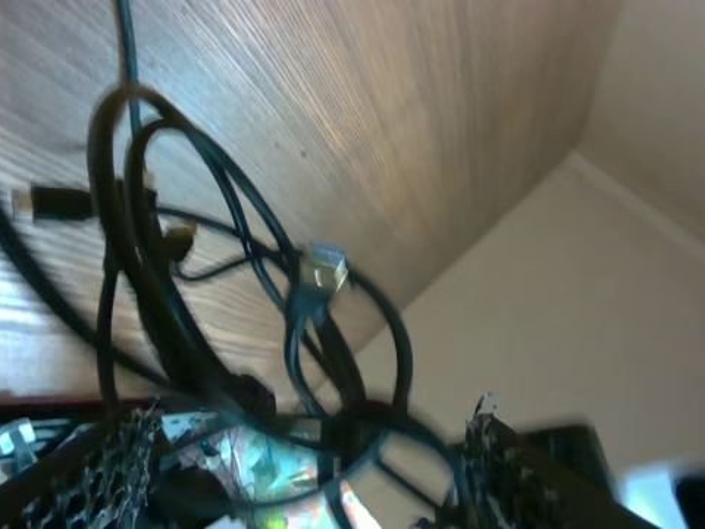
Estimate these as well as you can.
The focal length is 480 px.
<question>Depth to the spot at x=234, y=62, please.
A) 140mm
B) 420mm
C) 291mm
D) 201mm</question>
<answer>C) 291mm</answer>
<question>I want to know how far the spot at x=569, y=435 is from the camera.
A) 374mm
B) 192mm</question>
<answer>B) 192mm</answer>
<question>Tell me how far into the scene the spot at x=532, y=108 sits, measured from the camera.
A) 659mm
B) 434mm</question>
<answer>A) 659mm</answer>
<question>So how far away from us is the spot at x=257, y=351 in this picture?
A) 641mm
B) 1353mm</question>
<answer>A) 641mm</answer>
<question>Do you think the spot at x=22, y=234 or the spot at x=375, y=190 is closer to the camera?
A) the spot at x=375, y=190
B) the spot at x=22, y=234</question>
<answer>B) the spot at x=22, y=234</answer>
<question>Determine whether the spot at x=525, y=109 is positioned at a distance of less than 1500mm from the camera.
A) Yes
B) No</question>
<answer>A) Yes</answer>
